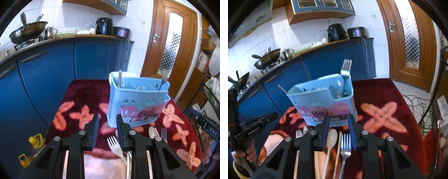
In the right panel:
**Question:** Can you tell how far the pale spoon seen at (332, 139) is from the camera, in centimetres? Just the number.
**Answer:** 20.8

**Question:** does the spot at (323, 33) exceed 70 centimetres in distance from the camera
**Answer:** yes

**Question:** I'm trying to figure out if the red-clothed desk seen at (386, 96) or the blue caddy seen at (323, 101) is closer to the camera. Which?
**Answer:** blue caddy

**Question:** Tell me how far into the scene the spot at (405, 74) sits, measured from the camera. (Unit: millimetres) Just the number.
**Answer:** 1057

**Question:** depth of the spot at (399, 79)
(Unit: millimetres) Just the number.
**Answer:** 1197

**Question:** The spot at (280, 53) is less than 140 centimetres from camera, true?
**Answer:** yes

